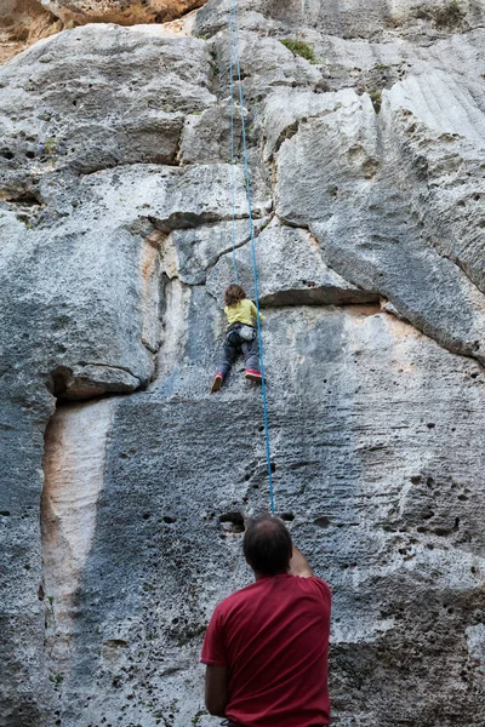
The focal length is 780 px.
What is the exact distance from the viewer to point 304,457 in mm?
5367

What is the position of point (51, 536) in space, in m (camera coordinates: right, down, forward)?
(-1.32, 1.19, 5.40)

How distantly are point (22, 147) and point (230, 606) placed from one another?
5.83 metres

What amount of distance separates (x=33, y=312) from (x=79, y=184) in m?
1.74

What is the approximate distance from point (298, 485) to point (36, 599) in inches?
72.4

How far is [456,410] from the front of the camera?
17.8 ft

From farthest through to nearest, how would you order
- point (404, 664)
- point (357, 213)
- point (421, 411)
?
point (357, 213) > point (421, 411) > point (404, 664)

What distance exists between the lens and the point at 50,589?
518cm

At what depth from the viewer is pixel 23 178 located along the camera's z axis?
7.43 meters

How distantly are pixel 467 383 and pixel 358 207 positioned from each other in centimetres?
181

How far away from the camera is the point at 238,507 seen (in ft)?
17.3

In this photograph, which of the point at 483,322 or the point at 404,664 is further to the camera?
the point at 483,322

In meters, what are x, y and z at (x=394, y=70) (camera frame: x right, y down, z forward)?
(1.63, -3.14, 8.38)

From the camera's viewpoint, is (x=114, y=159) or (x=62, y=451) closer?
(x=62, y=451)

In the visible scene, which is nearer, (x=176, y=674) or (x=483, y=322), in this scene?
(x=176, y=674)

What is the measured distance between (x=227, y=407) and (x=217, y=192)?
7.50 feet

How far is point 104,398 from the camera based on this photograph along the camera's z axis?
235 inches

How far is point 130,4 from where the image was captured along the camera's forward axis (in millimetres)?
10078

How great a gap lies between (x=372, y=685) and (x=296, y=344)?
250 centimetres

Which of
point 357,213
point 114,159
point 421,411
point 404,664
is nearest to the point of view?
point 404,664

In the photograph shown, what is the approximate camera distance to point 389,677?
4.59 m

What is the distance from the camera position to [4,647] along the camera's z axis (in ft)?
15.5

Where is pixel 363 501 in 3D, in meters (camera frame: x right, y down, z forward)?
(0.79, 0.90, 5.13)
